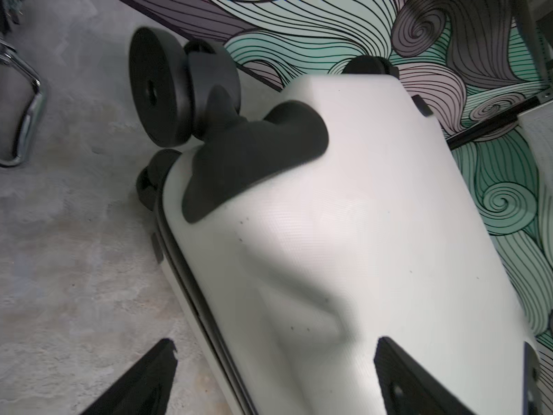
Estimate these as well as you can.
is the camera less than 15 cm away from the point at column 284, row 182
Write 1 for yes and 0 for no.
1

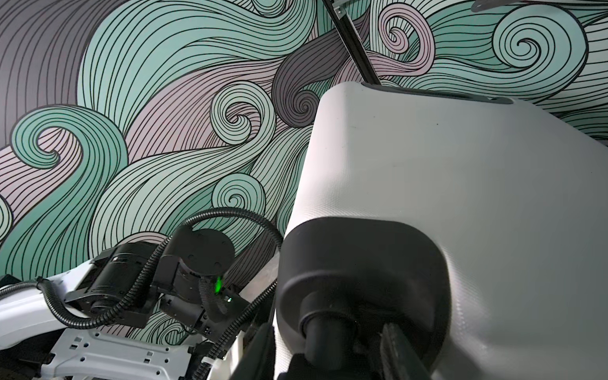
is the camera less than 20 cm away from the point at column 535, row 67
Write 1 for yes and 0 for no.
0

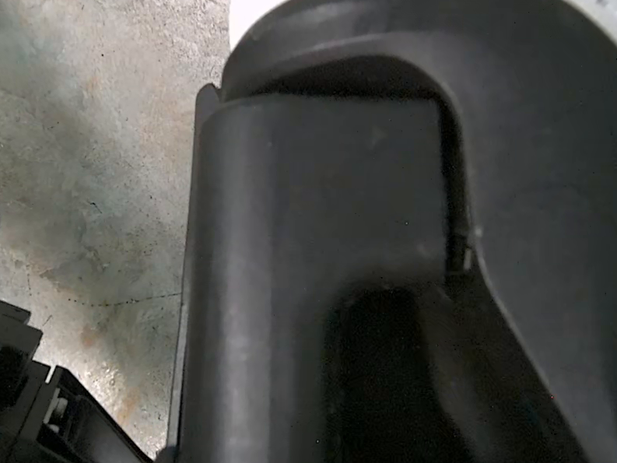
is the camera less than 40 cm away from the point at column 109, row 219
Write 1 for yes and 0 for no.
1

